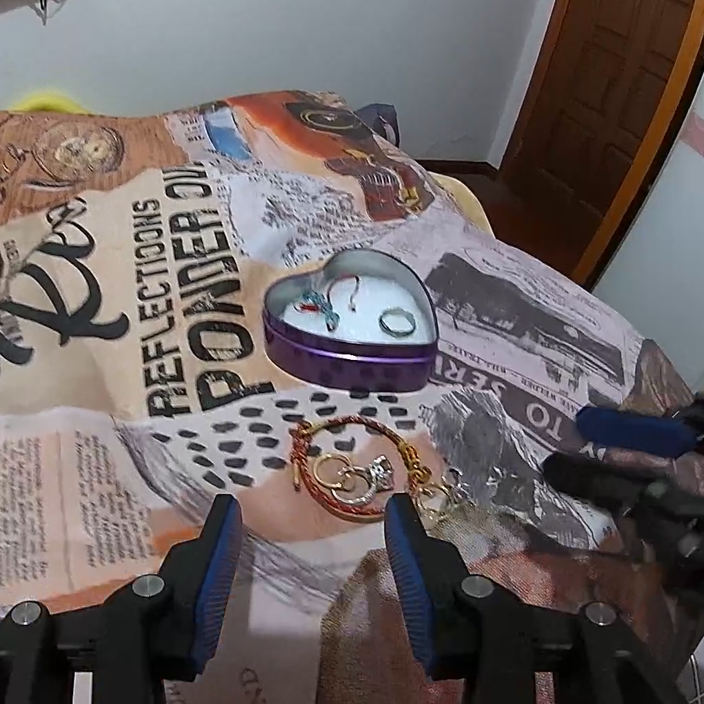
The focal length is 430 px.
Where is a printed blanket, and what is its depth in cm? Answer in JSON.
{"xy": [52, 480], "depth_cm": 15.1}
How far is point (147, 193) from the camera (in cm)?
31.4
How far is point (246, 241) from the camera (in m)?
0.298
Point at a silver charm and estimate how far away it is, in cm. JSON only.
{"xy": [378, 473], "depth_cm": 20.4}
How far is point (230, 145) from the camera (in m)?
0.572
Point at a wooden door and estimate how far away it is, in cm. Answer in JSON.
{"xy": [611, 94], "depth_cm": 110.2}
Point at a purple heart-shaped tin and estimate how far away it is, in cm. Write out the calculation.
Pixel: (349, 363)
Endpoints: (263, 320), (436, 320)
Size in pixels = 436 − 263 = 173 px
Real size ≈ 9.7 cm
Distance = focal length × real size / size in pixels = 430 × 9.7 / 173 = 24.1 cm
